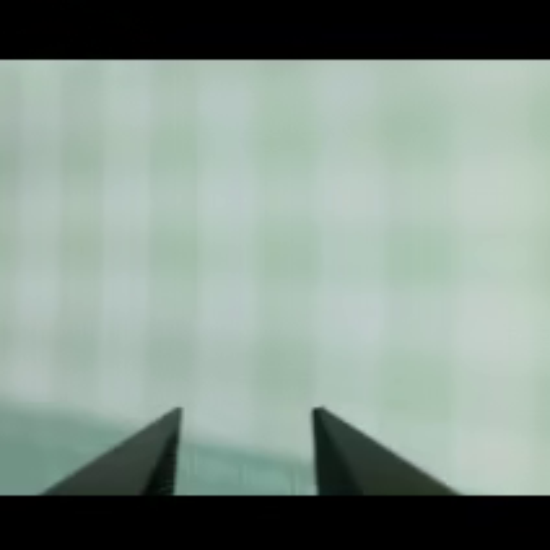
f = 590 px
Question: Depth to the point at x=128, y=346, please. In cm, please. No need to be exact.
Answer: ~41 cm

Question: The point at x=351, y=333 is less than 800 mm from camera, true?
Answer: yes

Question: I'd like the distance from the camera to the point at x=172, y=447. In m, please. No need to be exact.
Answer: ~0.17 m

